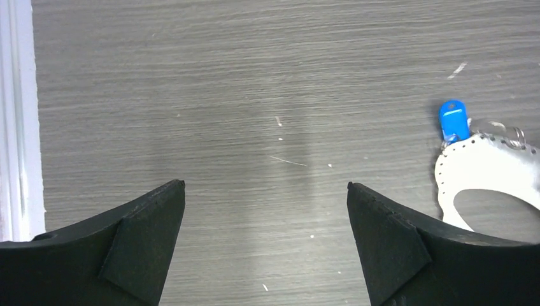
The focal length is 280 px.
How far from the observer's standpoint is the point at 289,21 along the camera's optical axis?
0.913 feet

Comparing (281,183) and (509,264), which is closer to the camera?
(509,264)

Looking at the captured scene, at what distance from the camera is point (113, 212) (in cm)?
10.1

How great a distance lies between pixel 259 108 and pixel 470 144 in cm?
21.4

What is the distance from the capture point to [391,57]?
27.6cm

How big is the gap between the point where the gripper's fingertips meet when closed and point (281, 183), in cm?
12.8

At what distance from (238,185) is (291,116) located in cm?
8.7

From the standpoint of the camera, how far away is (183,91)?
0.28m

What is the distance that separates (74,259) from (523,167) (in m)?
0.36

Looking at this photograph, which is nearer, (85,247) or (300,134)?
(85,247)

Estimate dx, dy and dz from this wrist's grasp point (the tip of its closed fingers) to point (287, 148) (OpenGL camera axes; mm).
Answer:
(20, 24, -127)

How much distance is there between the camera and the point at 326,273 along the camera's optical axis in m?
0.27

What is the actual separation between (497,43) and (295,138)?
0.23 meters

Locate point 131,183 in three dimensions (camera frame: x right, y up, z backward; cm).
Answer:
(-14.1, -2.9, -27.9)

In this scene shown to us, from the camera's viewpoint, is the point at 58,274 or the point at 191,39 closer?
the point at 58,274

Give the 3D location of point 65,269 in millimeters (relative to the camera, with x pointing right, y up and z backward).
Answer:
(-47, -26, -62)

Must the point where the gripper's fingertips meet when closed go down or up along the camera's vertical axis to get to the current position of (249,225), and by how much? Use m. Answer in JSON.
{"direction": "down", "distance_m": 0.054}

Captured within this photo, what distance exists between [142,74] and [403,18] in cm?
27.2

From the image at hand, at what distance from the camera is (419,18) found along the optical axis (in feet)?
0.91

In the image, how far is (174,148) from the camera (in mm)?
279

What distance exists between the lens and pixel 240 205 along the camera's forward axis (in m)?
0.28

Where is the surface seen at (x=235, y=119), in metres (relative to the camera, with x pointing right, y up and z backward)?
(-0.034, 0.036, -0.278)

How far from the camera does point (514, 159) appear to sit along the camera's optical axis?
27.1 centimetres

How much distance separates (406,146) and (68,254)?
282 mm

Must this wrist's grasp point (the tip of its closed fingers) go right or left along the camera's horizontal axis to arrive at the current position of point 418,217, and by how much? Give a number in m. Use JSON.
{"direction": "right", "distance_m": 0.053}
